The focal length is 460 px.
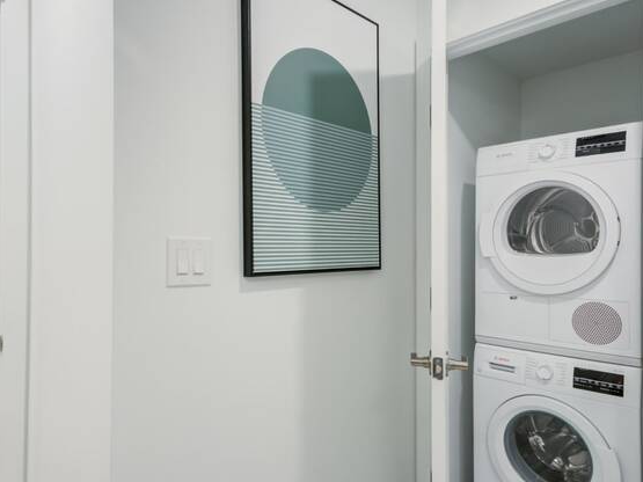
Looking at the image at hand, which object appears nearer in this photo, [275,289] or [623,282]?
[275,289]

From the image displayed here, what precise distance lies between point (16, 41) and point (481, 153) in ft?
5.65

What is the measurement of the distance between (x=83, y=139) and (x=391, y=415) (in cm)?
155

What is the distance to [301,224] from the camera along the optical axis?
1.49 metres

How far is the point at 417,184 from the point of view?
6.60 feet

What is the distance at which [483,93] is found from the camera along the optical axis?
7.81 feet

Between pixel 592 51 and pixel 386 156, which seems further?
pixel 592 51

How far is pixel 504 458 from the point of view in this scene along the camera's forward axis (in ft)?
6.18

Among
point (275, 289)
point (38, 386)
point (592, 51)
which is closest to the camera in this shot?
point (38, 386)

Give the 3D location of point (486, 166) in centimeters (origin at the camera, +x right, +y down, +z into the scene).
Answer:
(71, -32, 201)

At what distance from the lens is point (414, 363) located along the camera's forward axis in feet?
4.65

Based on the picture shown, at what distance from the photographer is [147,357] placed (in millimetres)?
1102

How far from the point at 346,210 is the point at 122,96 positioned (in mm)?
862

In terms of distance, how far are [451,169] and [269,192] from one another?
1.05 meters

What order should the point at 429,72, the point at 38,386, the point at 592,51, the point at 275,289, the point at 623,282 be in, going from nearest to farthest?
1. the point at 38,386
2. the point at 275,289
3. the point at 623,282
4. the point at 429,72
5. the point at 592,51

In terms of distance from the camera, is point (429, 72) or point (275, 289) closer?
point (275, 289)

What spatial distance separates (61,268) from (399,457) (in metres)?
1.59

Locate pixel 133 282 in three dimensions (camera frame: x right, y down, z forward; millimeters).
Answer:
(-446, 98, 1069)

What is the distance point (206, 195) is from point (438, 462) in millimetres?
1029

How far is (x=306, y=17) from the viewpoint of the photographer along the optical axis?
1.51 meters

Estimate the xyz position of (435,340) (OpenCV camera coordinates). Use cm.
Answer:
(34, 29, 137)

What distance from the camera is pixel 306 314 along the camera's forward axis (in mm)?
1532

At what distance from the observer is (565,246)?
81.3 inches
